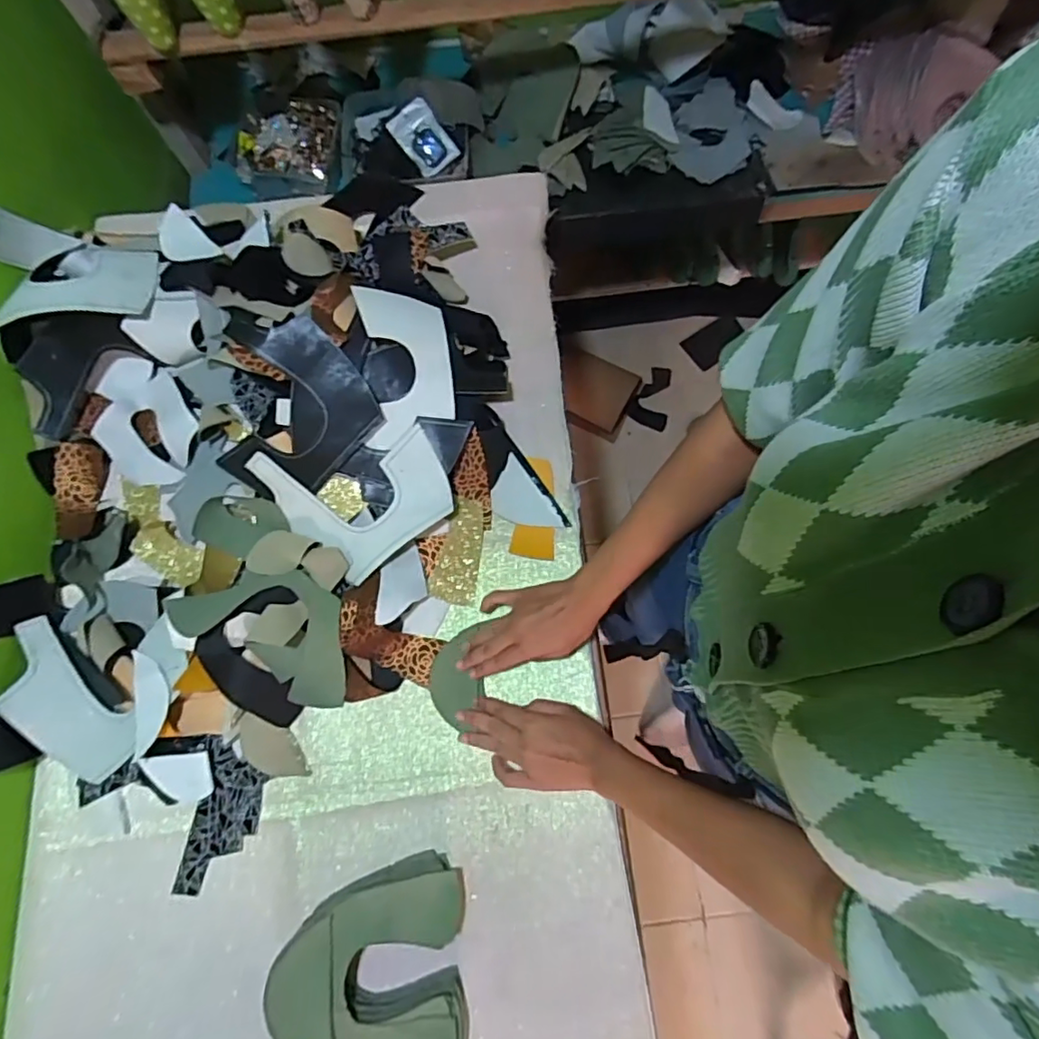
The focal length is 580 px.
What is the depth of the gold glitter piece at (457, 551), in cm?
66.6
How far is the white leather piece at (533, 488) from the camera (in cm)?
68.5
